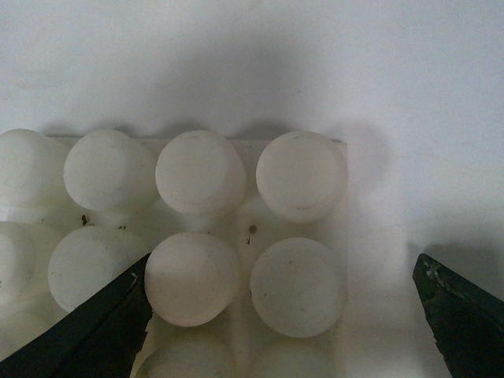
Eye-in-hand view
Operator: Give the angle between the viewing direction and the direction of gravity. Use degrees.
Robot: about 14°
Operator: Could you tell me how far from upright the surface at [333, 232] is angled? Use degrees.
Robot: about 79°
